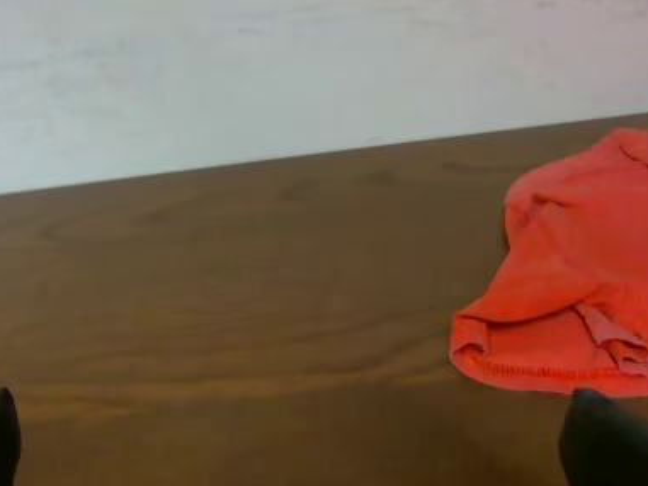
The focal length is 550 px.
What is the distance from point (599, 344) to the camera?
0.320m

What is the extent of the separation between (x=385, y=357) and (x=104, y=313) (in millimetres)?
210

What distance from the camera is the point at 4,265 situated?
0.472 m

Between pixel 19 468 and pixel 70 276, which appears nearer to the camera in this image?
pixel 19 468

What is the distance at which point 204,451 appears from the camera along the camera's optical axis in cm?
29.4

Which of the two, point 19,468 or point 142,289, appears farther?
point 142,289

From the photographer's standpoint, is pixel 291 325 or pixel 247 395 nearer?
pixel 247 395

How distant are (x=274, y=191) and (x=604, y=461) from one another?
18.63 inches

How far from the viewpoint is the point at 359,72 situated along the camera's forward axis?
563 mm

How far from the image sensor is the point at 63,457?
0.297 metres

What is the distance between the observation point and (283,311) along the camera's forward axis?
0.387 metres

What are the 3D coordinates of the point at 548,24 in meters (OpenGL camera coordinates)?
(0.221, 0.217, -0.555)

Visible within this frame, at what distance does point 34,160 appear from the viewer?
0.587m

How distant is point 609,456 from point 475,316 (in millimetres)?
253

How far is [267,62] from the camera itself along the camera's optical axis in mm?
550

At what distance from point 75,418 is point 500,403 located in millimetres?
243

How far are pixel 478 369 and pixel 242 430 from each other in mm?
138

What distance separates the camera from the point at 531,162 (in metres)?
0.542

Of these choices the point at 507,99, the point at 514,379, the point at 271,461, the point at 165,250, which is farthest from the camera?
the point at 507,99

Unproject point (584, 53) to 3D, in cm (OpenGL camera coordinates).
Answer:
(26.3, 19.3, -57.2)

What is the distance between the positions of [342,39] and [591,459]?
513 millimetres

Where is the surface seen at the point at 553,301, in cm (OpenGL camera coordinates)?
(13.7, -3.5, -34.0)

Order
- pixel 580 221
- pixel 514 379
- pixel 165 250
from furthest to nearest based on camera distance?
1. pixel 165 250
2. pixel 580 221
3. pixel 514 379
